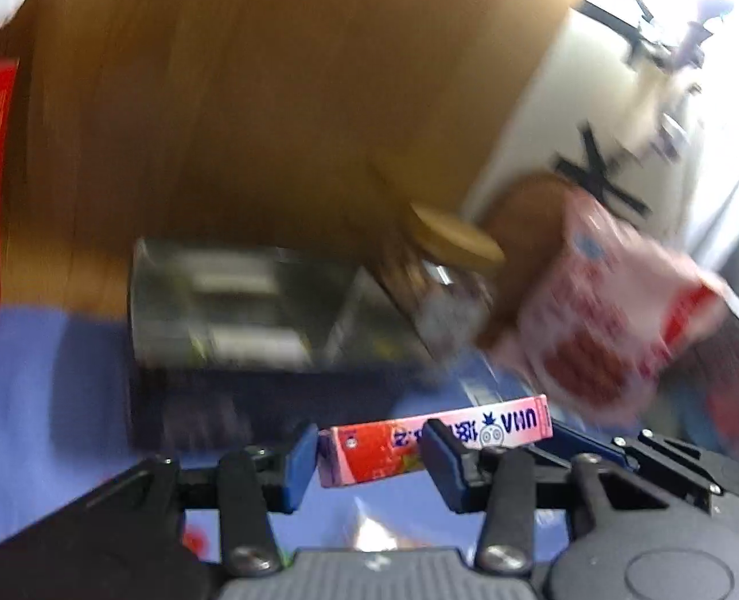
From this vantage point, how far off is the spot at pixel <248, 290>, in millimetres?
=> 287 mm, roughly.
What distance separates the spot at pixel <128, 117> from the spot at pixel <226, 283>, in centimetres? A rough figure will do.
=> About 16 cm.
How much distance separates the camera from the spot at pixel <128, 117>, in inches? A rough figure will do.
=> The spot at pixel <128, 117> sits about 10 in away.
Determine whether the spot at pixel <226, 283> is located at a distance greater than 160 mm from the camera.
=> yes
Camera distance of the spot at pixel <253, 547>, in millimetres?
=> Close to 59 mm.
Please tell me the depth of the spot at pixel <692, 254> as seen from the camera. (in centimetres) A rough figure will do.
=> I'd estimate 55 cm.
